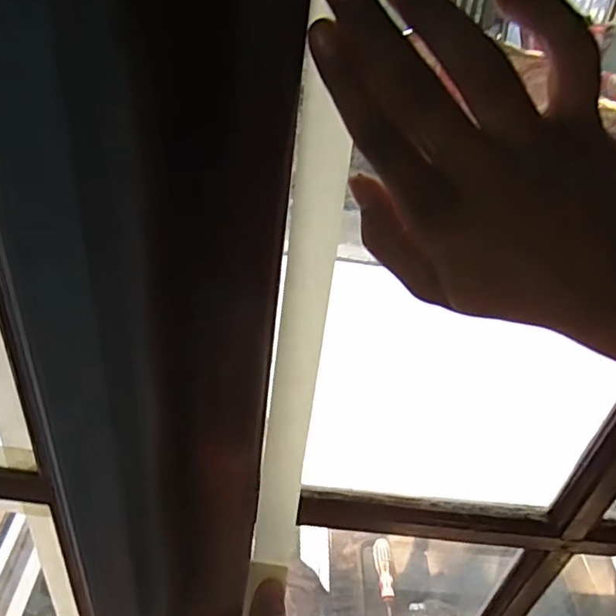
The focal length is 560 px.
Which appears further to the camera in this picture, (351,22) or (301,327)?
(301,327)

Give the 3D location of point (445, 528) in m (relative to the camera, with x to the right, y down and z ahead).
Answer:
(0.105, 0.168, 0.432)

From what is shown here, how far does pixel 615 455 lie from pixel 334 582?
93.8 cm

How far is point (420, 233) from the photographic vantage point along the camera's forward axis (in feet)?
0.764

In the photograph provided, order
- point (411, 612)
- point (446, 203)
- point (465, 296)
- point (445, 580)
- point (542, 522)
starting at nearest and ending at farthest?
1. point (446, 203)
2. point (465, 296)
3. point (542, 522)
4. point (411, 612)
5. point (445, 580)

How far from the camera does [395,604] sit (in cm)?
113.8

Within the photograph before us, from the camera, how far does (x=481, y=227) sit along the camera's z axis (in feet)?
0.730

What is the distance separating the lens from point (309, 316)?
0.283 metres

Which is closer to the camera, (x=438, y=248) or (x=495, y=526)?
(x=438, y=248)

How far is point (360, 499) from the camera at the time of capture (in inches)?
16.72

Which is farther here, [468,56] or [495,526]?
[495,526]

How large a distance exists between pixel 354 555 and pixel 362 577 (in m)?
0.047

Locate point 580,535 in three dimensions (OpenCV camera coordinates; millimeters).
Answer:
(203, 169, 423)

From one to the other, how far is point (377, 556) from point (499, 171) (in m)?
1.124

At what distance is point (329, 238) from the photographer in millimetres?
264

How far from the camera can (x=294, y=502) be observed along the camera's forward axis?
1.115 feet

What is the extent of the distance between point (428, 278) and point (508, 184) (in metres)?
0.055

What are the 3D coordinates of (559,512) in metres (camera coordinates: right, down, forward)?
(0.186, 0.152, 0.420)

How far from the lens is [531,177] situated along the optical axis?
0.698 feet

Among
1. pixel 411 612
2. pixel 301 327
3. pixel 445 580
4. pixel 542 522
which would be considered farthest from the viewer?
pixel 445 580

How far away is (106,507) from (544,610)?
3.842 ft

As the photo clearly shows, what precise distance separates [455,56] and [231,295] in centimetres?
15.6

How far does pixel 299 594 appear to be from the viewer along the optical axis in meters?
0.987
